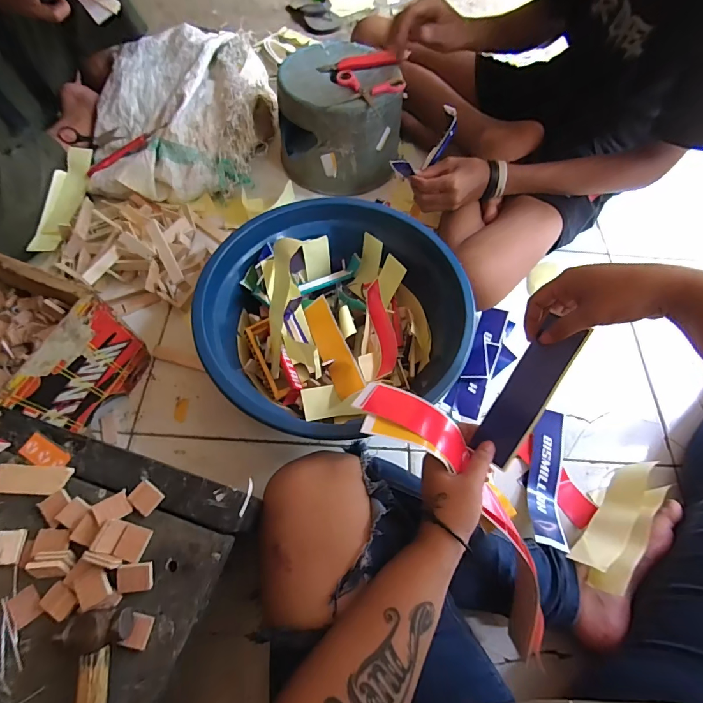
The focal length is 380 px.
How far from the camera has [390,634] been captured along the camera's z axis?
29.6 cm

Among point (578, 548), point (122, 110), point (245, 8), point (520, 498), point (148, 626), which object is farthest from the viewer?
point (245, 8)

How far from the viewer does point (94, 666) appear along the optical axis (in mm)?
258

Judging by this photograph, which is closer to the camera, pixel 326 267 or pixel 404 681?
pixel 404 681

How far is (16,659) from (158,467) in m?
0.15

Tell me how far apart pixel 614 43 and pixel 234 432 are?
2.700 ft

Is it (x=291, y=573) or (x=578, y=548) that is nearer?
(x=291, y=573)

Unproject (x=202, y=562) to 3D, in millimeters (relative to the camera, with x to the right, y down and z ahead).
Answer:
(-119, 169, 302)

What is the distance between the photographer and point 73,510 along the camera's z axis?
12.13 inches

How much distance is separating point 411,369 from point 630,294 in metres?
0.32

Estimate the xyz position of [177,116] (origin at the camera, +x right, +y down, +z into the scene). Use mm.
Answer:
(-326, -441, 711)

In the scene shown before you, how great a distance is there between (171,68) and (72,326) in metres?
0.65

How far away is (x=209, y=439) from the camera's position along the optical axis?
551 millimetres

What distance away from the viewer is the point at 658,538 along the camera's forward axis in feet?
1.51

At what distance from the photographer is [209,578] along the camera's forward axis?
0.30 meters

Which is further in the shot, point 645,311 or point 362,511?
point 362,511

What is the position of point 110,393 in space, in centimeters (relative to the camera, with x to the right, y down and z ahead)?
(-34.0, 6.0, 53.3)

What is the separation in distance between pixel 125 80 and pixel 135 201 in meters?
0.28

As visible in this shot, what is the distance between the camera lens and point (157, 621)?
0.29 meters

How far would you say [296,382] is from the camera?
20.94 inches

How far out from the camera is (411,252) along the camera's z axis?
572 millimetres

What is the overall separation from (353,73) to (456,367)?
0.57m

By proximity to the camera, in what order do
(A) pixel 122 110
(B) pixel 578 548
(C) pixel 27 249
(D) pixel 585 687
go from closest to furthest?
(D) pixel 585 687 < (B) pixel 578 548 < (C) pixel 27 249 < (A) pixel 122 110
